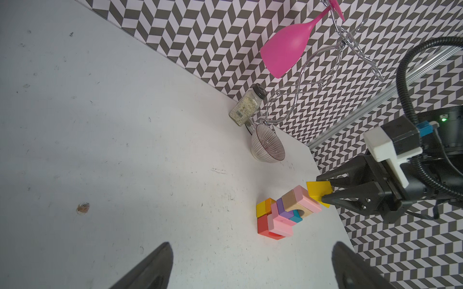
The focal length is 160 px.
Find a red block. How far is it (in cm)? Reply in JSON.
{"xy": [262, 223], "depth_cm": 33.6}
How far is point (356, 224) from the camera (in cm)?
70.7
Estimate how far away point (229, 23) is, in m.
0.414
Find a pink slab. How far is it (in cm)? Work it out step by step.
Pixel: (304, 200)
Endpoints: (294, 188), (317, 212)
Size in the image = √((317 - 294)² + (212 - 188)²) = 33 px
Physical size ≈ 6.4 cm
Distance = focal length · physical size / size in the image = 160 · 6.4 / 33 = 31.0 cm
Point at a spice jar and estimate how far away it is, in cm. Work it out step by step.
Pixel: (249, 102)
Endpoints: (235, 121), (262, 87)
Size in the image = √((262 - 235)² + (121 - 87)²) = 43 px
Physical size ≈ 12.0 cm
Distance = focal length · physical size / size in the image = 160 · 12.0 / 43 = 44.7 cm
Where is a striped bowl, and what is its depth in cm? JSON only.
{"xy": [270, 143], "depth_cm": 49.9}
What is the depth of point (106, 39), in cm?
31.7
